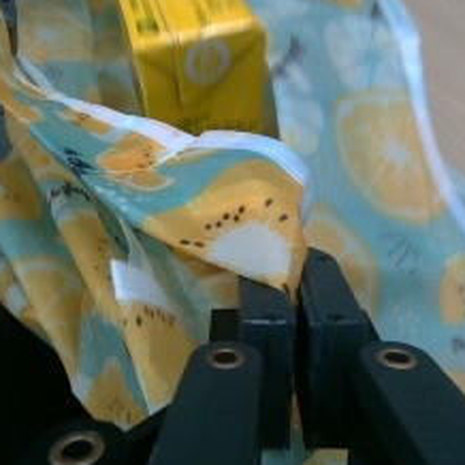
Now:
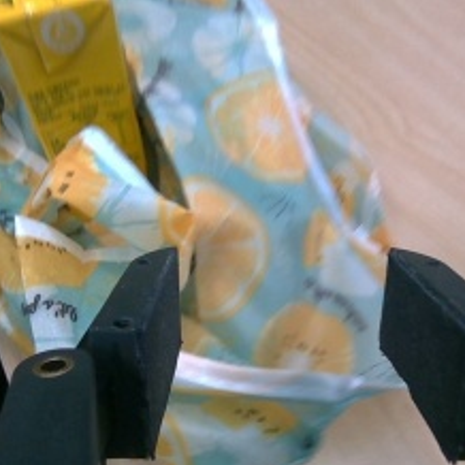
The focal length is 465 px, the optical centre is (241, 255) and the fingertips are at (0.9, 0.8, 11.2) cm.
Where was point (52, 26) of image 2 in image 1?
[197, 56]
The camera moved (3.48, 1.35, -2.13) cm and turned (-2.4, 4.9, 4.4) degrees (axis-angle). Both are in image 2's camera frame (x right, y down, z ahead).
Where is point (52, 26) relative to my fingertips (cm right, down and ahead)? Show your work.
In image 1: (197, 56)
Lens distortion: small
Without the rotation = (197, 56) rotated by (2.4, -4.9, -4.4) degrees = (139, 35)
Shift in x = 139 - 52 = 87 px
Pixels from centre = 139 - 241 = -102 px
Depth = (focal length · move right - pixels from centre · move ahead) / shift = (465 · 3.48 - (-102) · (-2.13)) / 87 = (1618.2 - 217.26) / 87 = 1400.94 / 87 = 16.1 cm
Right of the camera = (x - centre x) · depth / focal length = (52 - 241) · 16.1 / 465 = -6.5 cm
Down from the camera = (y - centre y) · depth / focal length = (26 - 255) · 16.1 / 465 = -7.9 cm
From the fingertips = (right, down, depth) - fingertips = (-6.5, -7.9, 16.1) - (0.9, 0.8, 11.2) = (-7.4, -8.7, 4.9) cm
Would the fingertips close on that exact spot? no
